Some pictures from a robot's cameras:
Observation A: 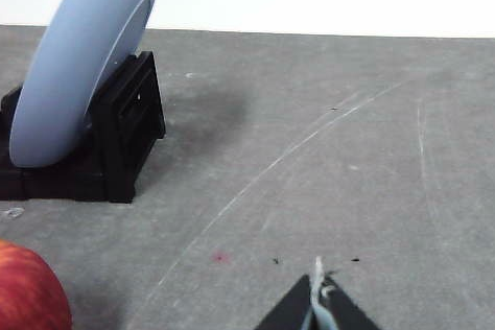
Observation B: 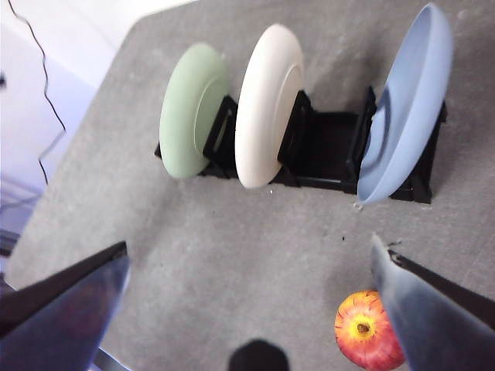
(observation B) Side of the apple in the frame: right.
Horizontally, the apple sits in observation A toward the left.
